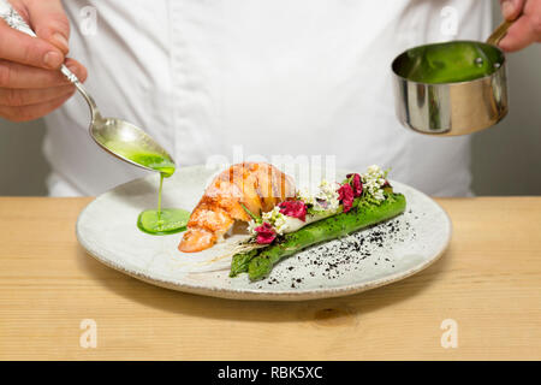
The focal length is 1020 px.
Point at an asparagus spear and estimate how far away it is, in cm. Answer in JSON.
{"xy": [317, 235], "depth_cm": 76.8}
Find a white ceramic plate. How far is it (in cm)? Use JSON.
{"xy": [290, 274], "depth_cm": 72.9}
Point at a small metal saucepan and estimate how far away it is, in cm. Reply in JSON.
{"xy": [452, 86], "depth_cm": 76.0}
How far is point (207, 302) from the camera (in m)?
0.72
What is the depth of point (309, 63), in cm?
89.8
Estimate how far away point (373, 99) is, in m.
0.93
